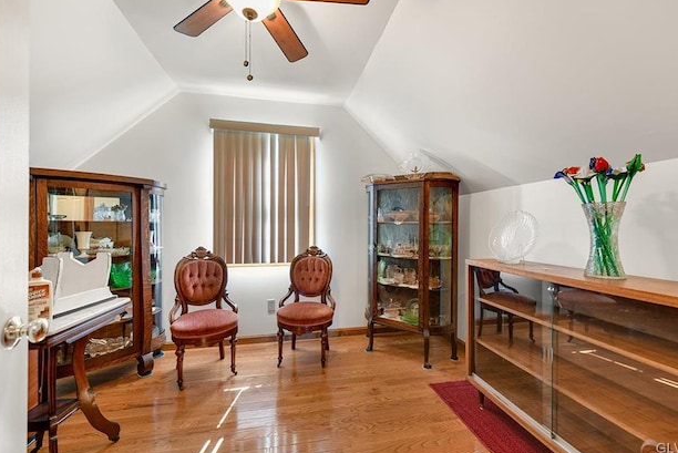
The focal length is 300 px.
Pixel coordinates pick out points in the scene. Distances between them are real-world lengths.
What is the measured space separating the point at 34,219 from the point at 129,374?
141 centimetres

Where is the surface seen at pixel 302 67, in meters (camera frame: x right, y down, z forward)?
(-0.30, -1.34, 2.50)

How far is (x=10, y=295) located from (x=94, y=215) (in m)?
2.12

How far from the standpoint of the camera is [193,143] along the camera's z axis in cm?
301

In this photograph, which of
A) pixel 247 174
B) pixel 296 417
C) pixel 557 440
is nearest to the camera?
pixel 557 440

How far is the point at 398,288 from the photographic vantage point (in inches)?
119

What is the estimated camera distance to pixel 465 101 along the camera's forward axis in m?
1.97

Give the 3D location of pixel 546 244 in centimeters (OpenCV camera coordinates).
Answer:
(149, 13, 213)

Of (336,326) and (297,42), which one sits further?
(336,326)

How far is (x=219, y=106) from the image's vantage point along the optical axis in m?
3.04

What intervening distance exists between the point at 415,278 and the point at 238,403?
5.92 ft

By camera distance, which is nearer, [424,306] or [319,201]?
[424,306]

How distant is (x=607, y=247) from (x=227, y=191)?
294 centimetres

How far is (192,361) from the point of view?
2.75 m

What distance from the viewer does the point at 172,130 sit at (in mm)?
2938

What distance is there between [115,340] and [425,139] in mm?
3184

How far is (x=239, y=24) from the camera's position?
196 centimetres

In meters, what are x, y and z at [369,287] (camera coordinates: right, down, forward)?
(0.32, 0.63, 3.10)

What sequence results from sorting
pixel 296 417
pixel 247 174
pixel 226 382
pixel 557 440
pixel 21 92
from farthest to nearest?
pixel 247 174 > pixel 226 382 > pixel 296 417 > pixel 557 440 > pixel 21 92

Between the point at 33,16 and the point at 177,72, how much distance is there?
1167 millimetres

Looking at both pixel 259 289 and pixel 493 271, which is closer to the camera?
pixel 493 271

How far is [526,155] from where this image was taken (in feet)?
6.65

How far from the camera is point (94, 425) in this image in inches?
66.2
